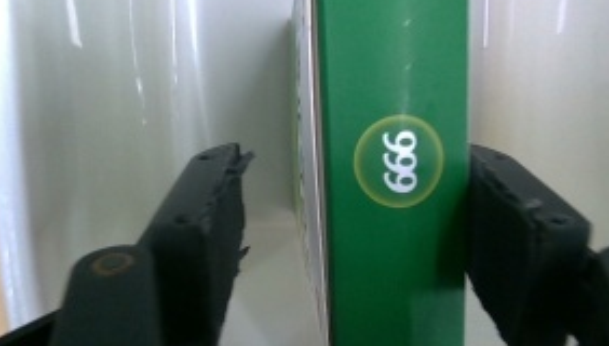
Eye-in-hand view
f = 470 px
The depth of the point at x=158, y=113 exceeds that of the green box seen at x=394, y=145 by 13 cm.
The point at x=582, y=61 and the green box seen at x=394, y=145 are 20 cm apart.
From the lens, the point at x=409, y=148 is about 8 cm away.
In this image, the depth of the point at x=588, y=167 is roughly 24 cm.
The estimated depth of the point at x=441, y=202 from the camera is 7 cm.
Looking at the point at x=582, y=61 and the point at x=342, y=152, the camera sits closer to the point at x=342, y=152.
